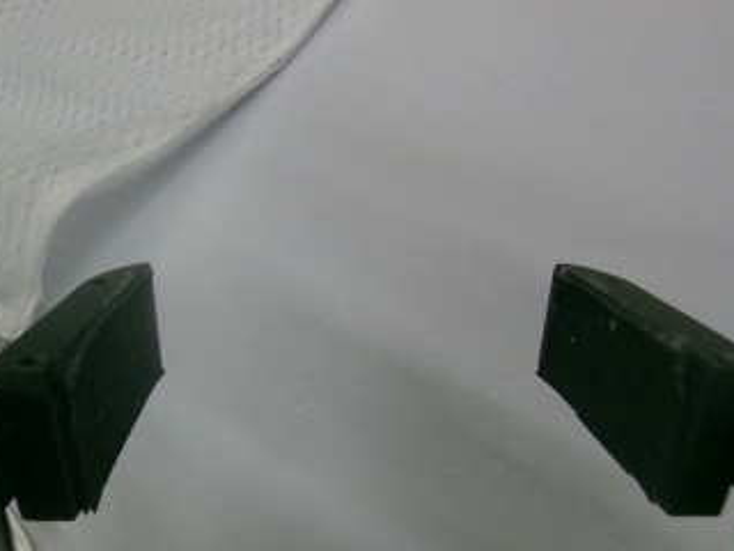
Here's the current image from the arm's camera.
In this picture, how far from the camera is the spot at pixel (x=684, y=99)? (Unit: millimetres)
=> 200 millimetres
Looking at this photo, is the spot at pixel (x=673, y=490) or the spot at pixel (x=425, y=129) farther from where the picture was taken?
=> the spot at pixel (x=425, y=129)
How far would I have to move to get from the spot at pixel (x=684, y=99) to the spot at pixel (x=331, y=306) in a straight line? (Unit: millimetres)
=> 159 millimetres
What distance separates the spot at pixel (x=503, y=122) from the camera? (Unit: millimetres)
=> 195 millimetres
